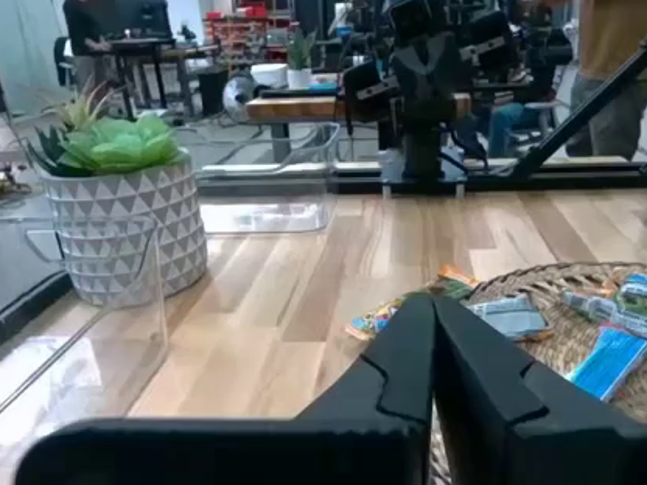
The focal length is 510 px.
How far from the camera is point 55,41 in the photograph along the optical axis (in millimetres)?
4740

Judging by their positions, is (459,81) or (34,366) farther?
(459,81)

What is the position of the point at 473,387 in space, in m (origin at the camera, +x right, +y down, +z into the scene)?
(0.021, 0.021, 0.069)

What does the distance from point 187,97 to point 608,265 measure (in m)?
5.15

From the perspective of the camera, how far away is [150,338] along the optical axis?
1.477 ft

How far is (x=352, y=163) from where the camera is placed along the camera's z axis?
0.87 m

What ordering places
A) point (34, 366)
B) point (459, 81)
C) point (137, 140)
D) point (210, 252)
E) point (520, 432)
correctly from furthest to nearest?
1. point (210, 252)
2. point (459, 81)
3. point (137, 140)
4. point (34, 366)
5. point (520, 432)

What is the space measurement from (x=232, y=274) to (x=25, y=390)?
0.21 m

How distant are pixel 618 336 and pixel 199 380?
1.012 feet

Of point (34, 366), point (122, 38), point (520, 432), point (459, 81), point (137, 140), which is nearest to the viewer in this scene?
point (520, 432)

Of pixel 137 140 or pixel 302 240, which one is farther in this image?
pixel 302 240

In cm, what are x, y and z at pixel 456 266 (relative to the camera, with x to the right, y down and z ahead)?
(14.1, 2.6, 51.9)

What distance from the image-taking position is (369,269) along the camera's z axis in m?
0.53

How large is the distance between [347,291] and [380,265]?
65 millimetres

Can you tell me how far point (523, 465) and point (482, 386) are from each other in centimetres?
1.4

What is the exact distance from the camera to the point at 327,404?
6.2cm

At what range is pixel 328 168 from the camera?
744mm

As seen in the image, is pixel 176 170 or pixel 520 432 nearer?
pixel 520 432

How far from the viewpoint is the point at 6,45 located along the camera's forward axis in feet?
15.22

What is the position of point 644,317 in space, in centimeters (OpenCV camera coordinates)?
(24.4, 5.8, 35.3)

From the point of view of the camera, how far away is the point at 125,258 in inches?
19.15

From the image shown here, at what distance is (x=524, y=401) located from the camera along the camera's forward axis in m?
0.06

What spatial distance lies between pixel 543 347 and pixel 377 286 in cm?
17.7
